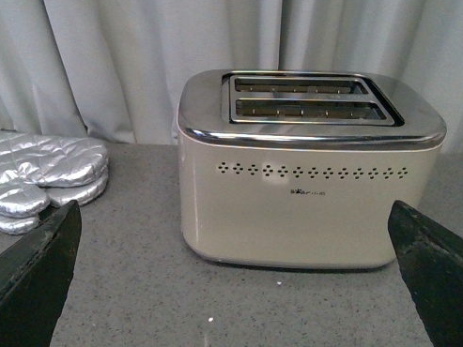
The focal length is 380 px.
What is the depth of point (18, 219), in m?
0.458
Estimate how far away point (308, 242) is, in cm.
37.2
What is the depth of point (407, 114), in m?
0.342
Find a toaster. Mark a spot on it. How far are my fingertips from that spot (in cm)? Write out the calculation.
Where the fingertips would meet: pixel (226, 210), depth ≈ 10.0 cm
Toaster: pixel (297, 159), depth ≈ 32.3 cm
Ahead = object depth - fingertip depth = 32.3 - 10.0 = 22.3 cm
Right of the fingertips ≈ 7.9 cm
Down from the fingertips ≈ 0.7 cm
Straight-line distance = √(ahead² + right² + down²) = √(22.3² + 7.9² + 0.7²) = 23.7 cm
